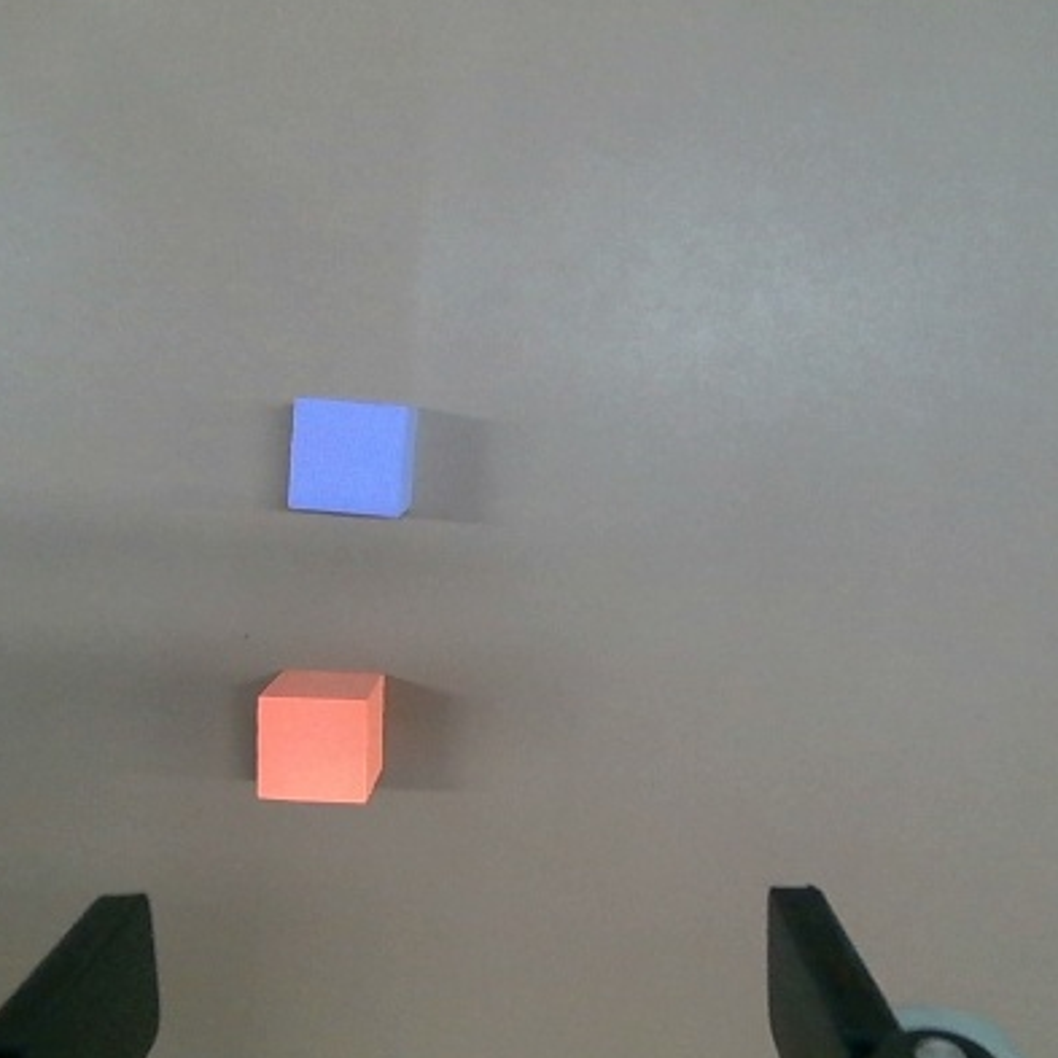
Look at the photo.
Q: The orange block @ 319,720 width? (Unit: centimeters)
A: approximately 6.7 centimeters
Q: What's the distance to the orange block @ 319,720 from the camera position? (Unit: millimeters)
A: approximately 582 millimeters
